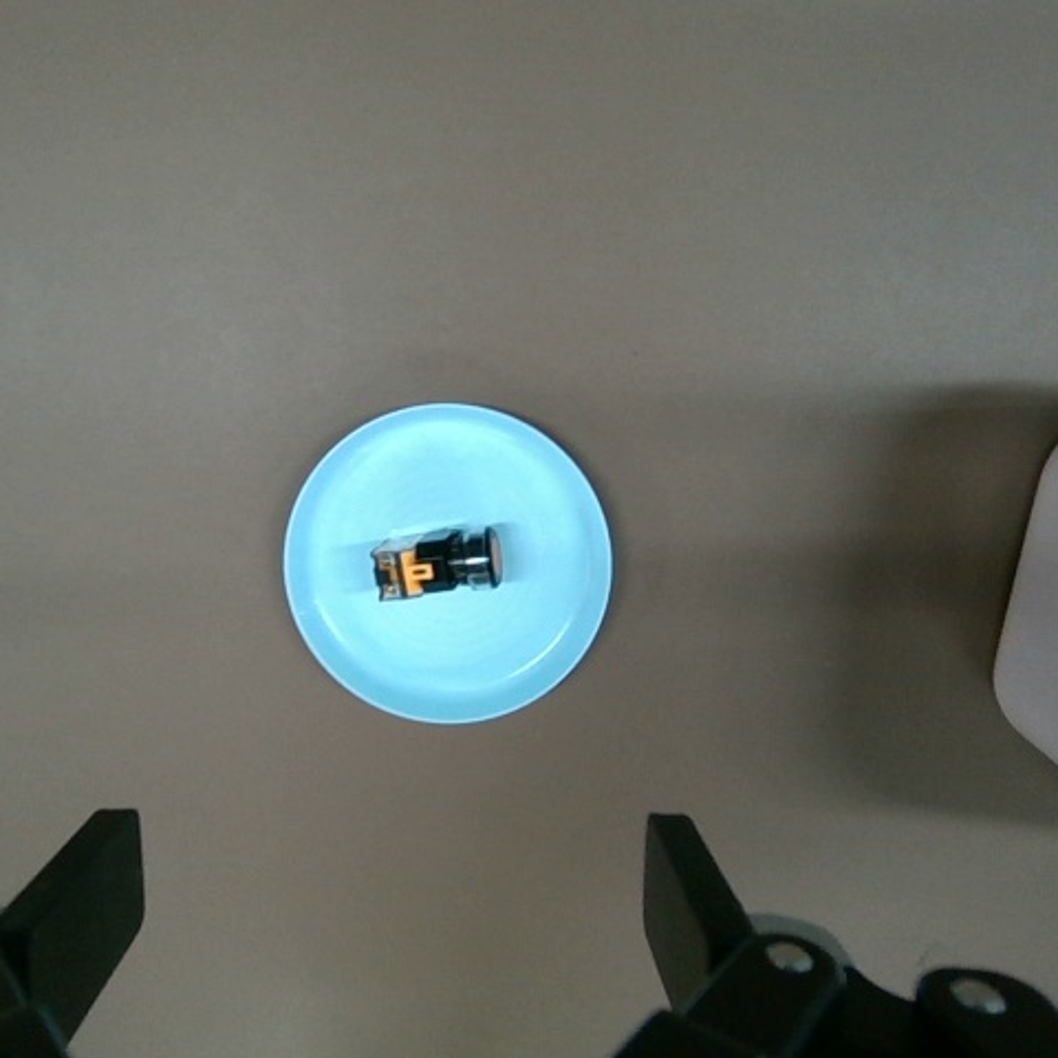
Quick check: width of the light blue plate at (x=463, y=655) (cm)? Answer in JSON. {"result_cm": 18.5}
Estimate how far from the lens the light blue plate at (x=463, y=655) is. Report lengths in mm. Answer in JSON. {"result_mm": 507}
